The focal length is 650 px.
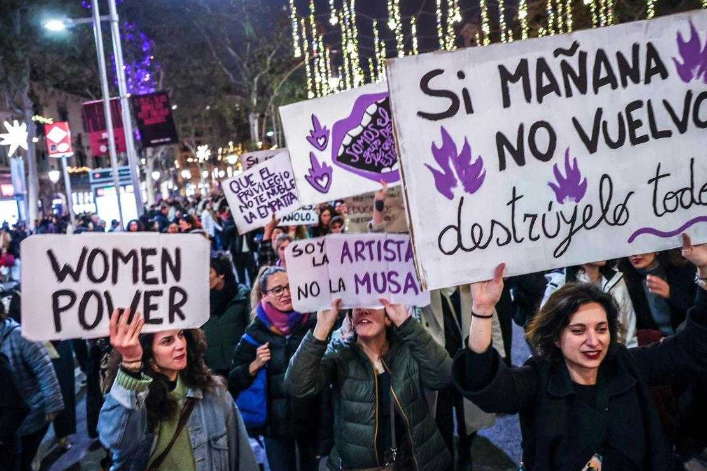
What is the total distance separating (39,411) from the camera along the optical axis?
4.97m

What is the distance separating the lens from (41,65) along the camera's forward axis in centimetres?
2786

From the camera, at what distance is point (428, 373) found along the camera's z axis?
354 cm

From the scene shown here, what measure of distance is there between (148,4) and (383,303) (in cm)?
2820

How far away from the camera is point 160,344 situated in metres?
3.13

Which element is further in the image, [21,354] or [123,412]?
[21,354]

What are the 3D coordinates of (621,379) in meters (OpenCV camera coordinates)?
(1.13, 0.61, 2.74)

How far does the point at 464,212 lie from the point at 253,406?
222cm

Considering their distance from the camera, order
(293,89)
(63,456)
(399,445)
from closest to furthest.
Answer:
(399,445) < (63,456) < (293,89)

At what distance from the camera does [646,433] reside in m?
2.70

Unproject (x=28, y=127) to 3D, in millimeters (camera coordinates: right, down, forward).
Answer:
(-12569, -4169, 25298)

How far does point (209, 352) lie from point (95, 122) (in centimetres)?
1989

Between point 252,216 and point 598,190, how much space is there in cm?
556

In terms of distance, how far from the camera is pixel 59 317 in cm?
292

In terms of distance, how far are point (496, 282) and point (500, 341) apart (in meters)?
2.87

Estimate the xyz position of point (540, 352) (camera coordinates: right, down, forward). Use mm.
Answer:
(846, 531, 2950)

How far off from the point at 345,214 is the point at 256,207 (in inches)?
44.8

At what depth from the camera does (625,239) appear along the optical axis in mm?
2729

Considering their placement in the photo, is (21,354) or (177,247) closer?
(177,247)

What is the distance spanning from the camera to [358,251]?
146 inches

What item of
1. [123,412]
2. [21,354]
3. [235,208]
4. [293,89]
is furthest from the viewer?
[293,89]

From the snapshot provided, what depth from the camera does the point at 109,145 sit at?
70.4 ft

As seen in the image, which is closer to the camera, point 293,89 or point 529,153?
point 529,153
